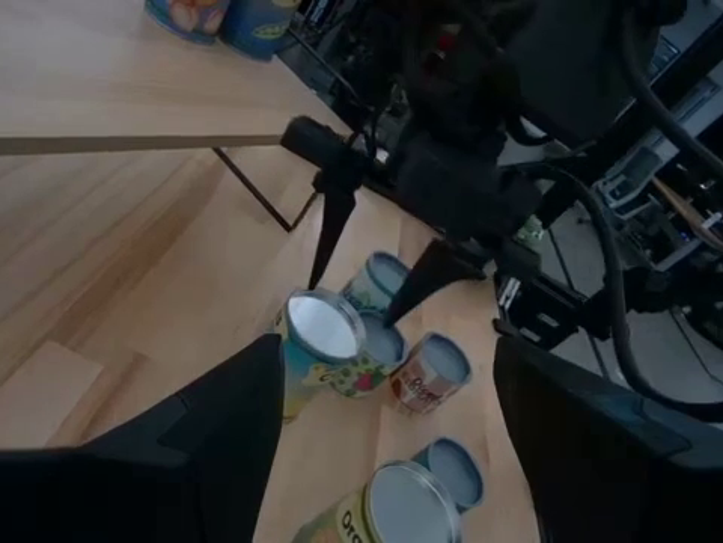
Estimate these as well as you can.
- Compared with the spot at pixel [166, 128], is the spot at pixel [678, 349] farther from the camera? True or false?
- true
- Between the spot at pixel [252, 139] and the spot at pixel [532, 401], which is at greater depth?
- the spot at pixel [252, 139]
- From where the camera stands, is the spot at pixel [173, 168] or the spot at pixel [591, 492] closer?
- the spot at pixel [591, 492]
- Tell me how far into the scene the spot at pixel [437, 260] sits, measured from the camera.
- 32.3 centimetres
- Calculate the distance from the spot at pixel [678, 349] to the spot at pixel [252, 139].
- 465.2 centimetres
